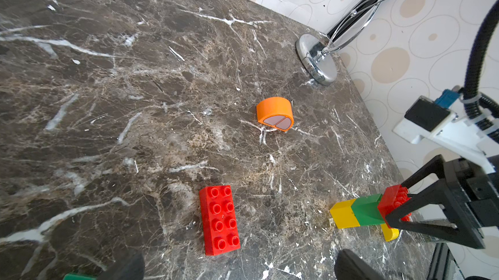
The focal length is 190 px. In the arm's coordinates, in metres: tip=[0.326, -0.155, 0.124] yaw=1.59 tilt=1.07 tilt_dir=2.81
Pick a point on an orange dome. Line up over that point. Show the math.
Orange dome: pixel (274, 112)
Going straight down, the gripper lands at: (172, 262)
Offset right in the picture ≈ 0.119 m
Offset up in the picture ≈ 0.194 m
Picture right, in the arm's axes = (cos(yaw), sin(yaw)) = (cos(1.59), sin(1.59)) = (-0.019, 1.000)
Picture up, in the arm's axes = (-sin(yaw), cos(yaw)) = (-1.000, -0.019)
Move = offset right * picture right + offset up * picture up = 0.119 * (-0.019, 1.000) + 0.194 * (-1.000, -0.019) = (-0.196, 0.115) m
New position = tip + move = (0.326, -0.155) + (-0.196, 0.115) = (0.130, -0.040) m
Distance to move = sqrt((-0.196)^2 + 0.115^2) = 0.227 m
Lined up before the move (within 0.02 m)? 0.227 >= 0.02, so no
